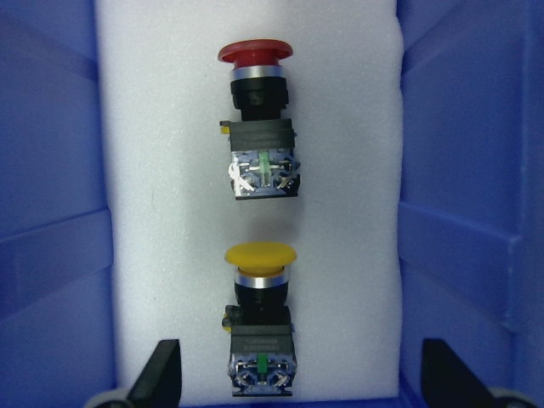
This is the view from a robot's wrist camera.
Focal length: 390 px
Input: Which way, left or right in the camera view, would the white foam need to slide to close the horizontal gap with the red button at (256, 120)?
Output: Right
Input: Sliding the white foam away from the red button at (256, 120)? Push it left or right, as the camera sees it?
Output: Left
